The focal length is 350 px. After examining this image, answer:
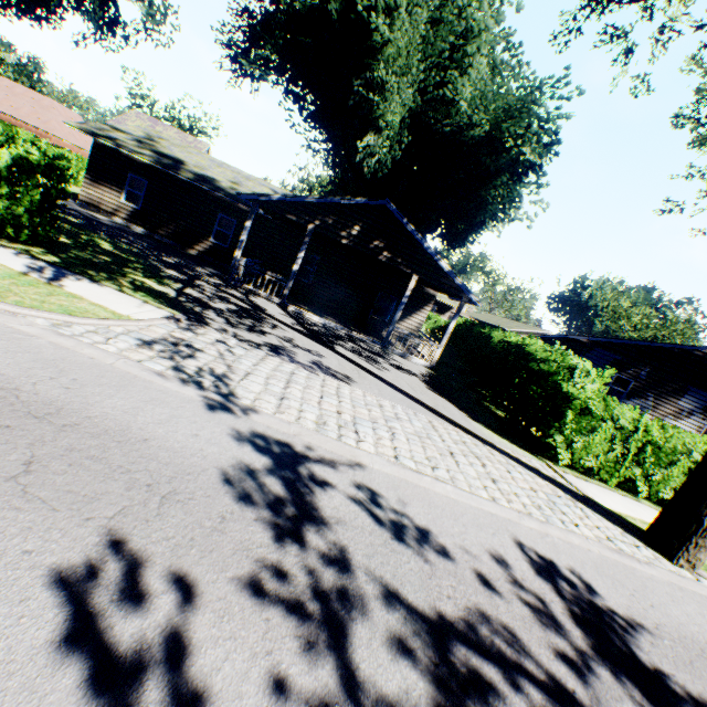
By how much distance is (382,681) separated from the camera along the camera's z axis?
2.46 m

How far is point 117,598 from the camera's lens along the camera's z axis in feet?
7.37

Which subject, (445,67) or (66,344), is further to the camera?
(445,67)

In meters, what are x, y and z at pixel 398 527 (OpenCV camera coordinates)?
(0.53, 2.05, 4.16)

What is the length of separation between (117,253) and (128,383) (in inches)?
377

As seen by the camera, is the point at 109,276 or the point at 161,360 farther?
the point at 109,276

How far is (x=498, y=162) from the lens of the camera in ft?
75.1

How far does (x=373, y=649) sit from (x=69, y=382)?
166 inches

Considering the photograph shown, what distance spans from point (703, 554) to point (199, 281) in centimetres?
1537

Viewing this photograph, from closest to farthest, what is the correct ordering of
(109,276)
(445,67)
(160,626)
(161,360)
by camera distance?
(160,626)
(161,360)
(109,276)
(445,67)

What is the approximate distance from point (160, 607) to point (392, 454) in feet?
13.4

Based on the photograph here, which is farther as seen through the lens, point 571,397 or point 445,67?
point 445,67

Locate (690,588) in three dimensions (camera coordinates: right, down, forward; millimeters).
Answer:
(5672, 3945, 5941)

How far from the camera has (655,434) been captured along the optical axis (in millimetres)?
9555

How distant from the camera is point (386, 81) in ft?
70.6

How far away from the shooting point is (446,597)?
136 inches

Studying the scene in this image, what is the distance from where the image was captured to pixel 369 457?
18.0 feet

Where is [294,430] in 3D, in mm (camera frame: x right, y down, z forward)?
(-888, 1153, 5309)

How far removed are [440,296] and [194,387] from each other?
50093 mm

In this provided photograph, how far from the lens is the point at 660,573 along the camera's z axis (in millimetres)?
5949

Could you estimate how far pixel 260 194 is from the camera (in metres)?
14.2

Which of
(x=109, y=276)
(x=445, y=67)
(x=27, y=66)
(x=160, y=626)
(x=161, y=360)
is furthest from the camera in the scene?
(x=27, y=66)

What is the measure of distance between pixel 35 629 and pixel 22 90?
74006 millimetres
